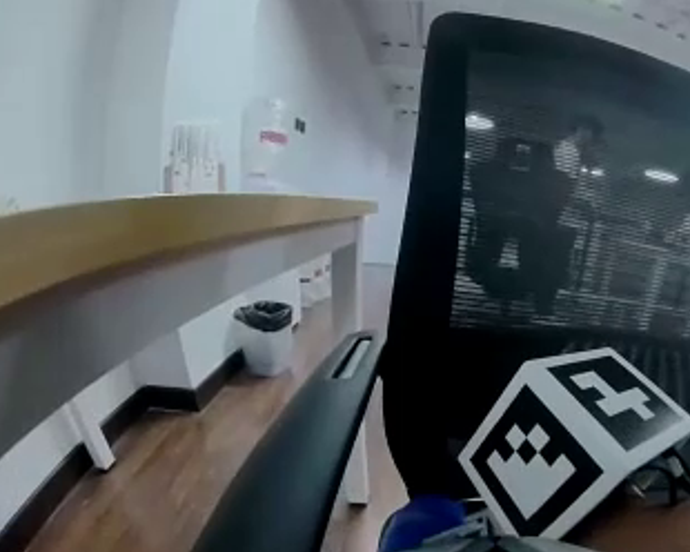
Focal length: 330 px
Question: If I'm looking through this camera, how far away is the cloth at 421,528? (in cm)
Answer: roughly 21.5 centimeters

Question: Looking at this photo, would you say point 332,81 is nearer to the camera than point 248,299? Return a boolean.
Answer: false

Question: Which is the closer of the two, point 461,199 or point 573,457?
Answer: point 573,457

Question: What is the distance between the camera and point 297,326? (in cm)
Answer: roughly 224.2 centimeters

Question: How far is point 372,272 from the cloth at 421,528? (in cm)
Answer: roughly 397.9 centimeters

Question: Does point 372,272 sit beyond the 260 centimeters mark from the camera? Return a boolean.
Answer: true

